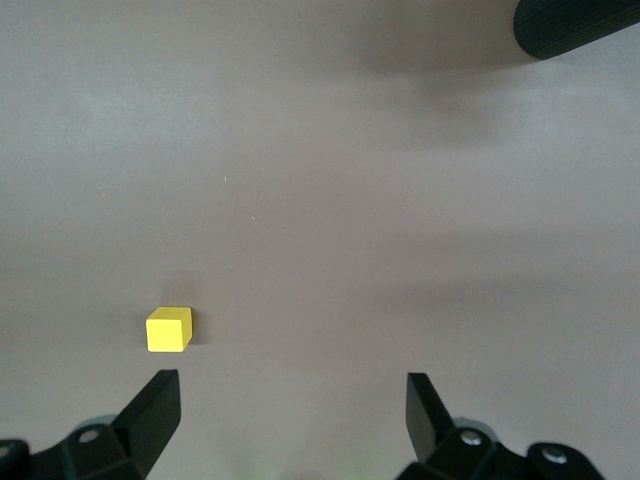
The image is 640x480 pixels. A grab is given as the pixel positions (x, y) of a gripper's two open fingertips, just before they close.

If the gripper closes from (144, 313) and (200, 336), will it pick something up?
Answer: Yes

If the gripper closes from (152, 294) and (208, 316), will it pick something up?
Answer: No

